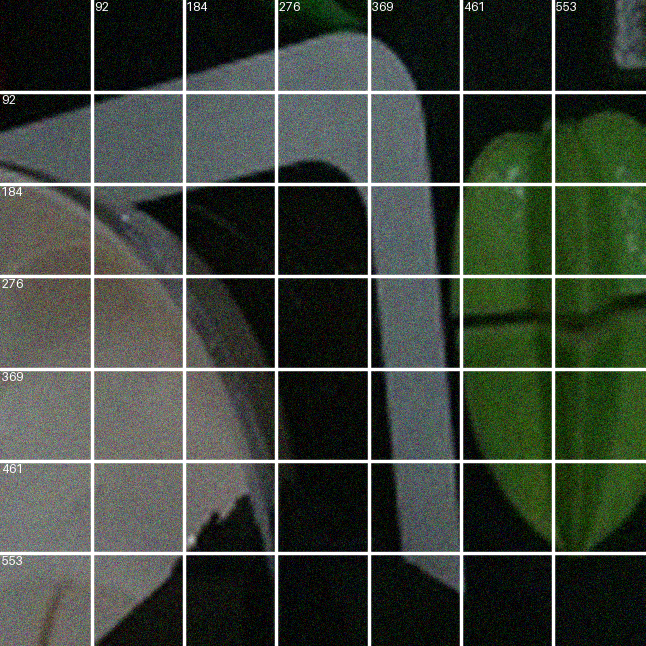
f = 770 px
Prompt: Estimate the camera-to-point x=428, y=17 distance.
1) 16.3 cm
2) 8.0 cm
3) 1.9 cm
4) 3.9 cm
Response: 1

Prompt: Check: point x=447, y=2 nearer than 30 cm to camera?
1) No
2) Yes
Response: 2

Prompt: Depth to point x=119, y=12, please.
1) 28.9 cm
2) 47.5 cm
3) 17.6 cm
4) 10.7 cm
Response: 3

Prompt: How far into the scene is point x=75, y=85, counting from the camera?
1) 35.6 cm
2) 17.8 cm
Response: 2

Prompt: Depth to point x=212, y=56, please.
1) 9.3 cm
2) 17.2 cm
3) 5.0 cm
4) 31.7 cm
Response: 2

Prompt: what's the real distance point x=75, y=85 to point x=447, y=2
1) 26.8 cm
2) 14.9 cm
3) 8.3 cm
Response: 3

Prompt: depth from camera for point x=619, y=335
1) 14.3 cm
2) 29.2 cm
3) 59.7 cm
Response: 1

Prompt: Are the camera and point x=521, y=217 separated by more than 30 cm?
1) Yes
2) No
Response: 2

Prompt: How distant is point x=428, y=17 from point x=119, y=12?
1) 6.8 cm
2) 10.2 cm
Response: 1

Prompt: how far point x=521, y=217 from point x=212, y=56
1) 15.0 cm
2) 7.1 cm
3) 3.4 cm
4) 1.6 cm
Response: 2

